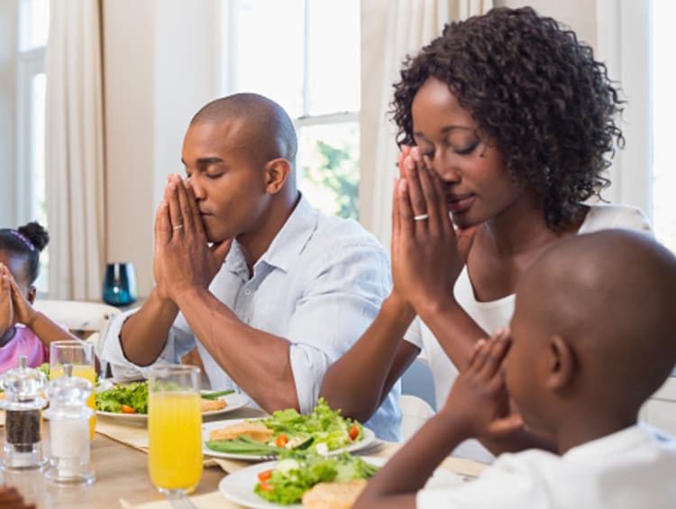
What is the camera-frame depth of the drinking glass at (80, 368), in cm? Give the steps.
Opposite edges: (91, 342), (91, 439)
True size across the line of sight ≈ 17.1 cm
Size in the image = 439 - 342 = 97 px
Focal length ≈ 890 px
Depth = focal length · true size / size in the image = 890 · 17.1 / 97 = 156.9 cm
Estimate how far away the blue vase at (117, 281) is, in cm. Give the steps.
Opposite edges: (120, 262), (120, 307)
True size across the line of sight ≈ 20.4 cm
Size in the image = 307 - 262 = 45 px
Depth = focal length · true size / size in the image = 890 · 20.4 / 45 = 403.5 cm
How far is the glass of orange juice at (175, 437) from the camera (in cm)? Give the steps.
Opposite edges: (173, 364), (176, 493)
True size across the line of sight ≈ 18.0 cm
Size in the image = √((176 - 173)² + (493 - 364)²) = 129 px
Depth = focal length · true size / size in the image = 890 · 18.0 / 129 = 124.2 cm
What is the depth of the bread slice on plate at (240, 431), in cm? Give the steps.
Opposite edges: (209, 433), (272, 434)
True size across the line of sight ≈ 10.4 cm
Size in the image = √((272 - 209)² + (434 - 433)²) = 63 px
Depth = focal length · true size / size in the image = 890 · 10.4 / 63 = 146.9 cm
